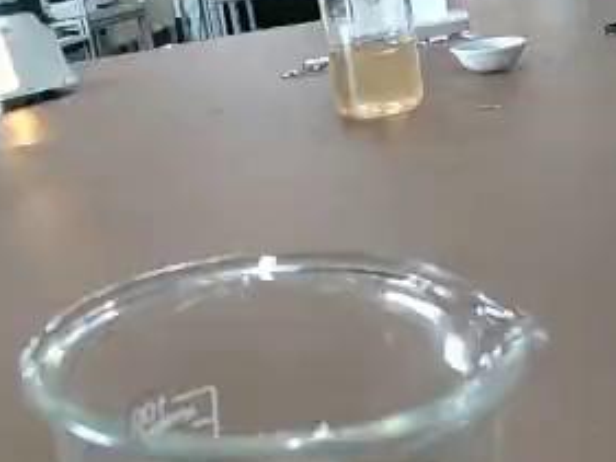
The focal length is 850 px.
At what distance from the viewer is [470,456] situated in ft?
0.332

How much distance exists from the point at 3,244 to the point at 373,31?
11.86 inches

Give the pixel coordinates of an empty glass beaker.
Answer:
(279, 406)

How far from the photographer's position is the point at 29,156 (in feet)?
2.411

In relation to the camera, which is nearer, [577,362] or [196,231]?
[577,362]

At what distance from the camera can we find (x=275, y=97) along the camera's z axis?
836 millimetres

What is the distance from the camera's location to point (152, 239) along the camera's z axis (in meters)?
0.435

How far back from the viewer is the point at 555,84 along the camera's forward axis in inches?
25.67

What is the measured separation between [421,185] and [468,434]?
0.353 metres

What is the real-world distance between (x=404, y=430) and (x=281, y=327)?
0.041 metres

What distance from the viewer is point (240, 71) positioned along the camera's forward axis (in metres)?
1.103

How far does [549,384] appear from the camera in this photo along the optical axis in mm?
234

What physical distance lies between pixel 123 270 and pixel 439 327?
0.963 feet

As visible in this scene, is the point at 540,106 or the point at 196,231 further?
the point at 540,106

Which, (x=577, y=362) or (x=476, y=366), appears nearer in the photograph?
(x=476, y=366)

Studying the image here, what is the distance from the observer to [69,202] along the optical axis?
0.547m

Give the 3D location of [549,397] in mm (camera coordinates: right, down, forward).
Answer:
(65, 45, 228)

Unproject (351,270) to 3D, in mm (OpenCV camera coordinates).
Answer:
(7, 6, 138)
